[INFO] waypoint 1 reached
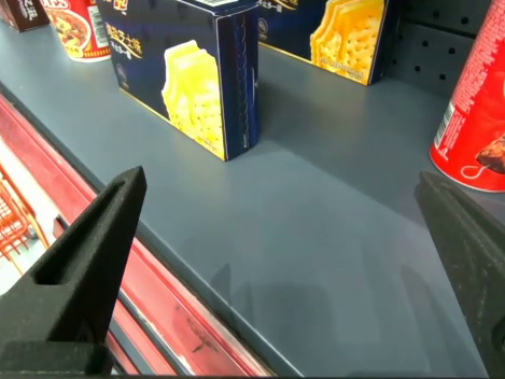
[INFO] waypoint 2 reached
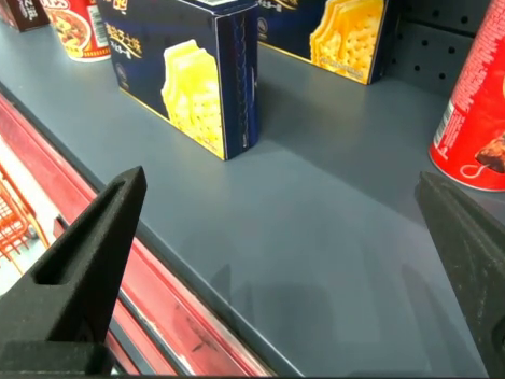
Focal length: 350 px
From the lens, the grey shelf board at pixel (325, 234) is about twenty-three centimetres away.
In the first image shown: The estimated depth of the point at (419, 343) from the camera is eighteen centimetres.
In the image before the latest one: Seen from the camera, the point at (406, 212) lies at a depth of twenty-four centimetres.
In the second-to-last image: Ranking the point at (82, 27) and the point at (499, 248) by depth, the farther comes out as the point at (82, 27).
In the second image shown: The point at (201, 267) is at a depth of twenty-one centimetres.
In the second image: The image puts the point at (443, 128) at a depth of twenty-six centimetres.
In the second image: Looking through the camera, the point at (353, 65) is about thirty-seven centimetres away.
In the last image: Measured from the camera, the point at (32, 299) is seven centimetres away.
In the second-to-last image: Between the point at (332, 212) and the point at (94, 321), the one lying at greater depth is the point at (332, 212).
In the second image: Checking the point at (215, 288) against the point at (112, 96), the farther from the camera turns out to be the point at (112, 96).
